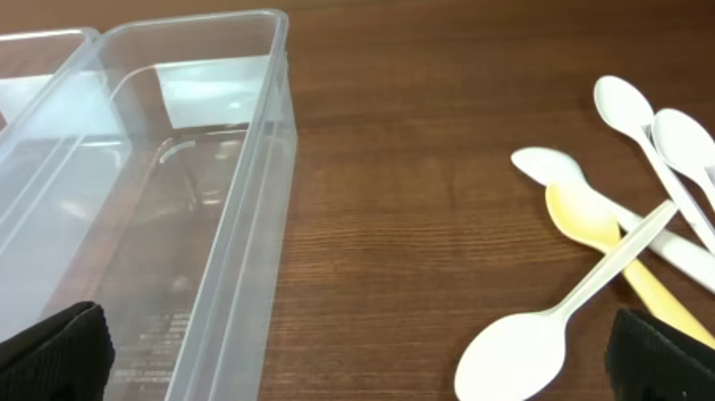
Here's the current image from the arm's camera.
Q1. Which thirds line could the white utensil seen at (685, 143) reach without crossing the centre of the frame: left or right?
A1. right

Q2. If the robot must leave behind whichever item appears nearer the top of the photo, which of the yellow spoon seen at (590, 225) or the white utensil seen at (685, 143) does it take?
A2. the yellow spoon

